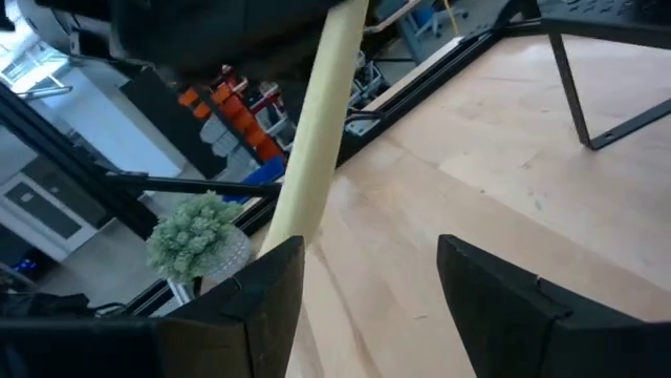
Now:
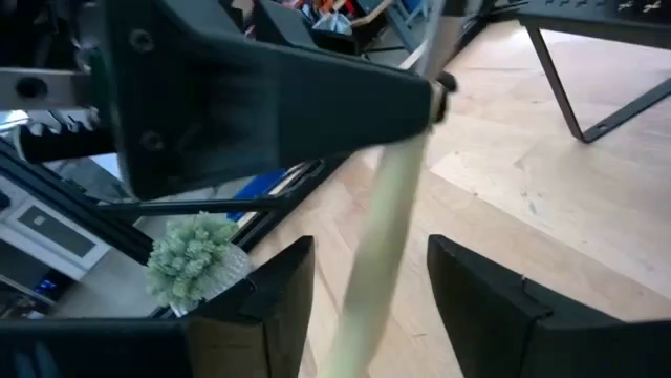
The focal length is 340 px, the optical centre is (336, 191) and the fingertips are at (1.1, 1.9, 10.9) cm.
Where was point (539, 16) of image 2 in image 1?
[563, 21]
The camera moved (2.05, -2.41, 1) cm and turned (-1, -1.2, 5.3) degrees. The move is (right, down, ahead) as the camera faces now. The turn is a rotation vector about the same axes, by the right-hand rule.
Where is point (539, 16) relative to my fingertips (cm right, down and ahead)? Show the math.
In image 1: (563, 21)
Lens distortion: small
Without the rotation = (563, 21) rotated by (1, 1.2, -5.3) degrees = (558, -10)
Parallax in y = -10 − 16 = -26 px
Pixels from centre = -10 − 191 = -201 px
Depth = (focal length × move down − pixels from centre × move ahead) ÷ parallax = (340 × (-2.41) − (-201) × 1) ÷ (-26) = (-819.4 − (-201)) ÷ (-26) = -618.4 ÷ (-26) = 23.8 cm
Right of the camera ≈ 14.4 cm
Down from the camera ≈ -12.4 cm
Offset = (right, down, depth) − fingertips = (14.4, -12.4, 23.8) − (1.1, 1.9, 10.9) = (13.3, -14.3, 12.9) cm
If I closed now, would that point be between the fingertips? no
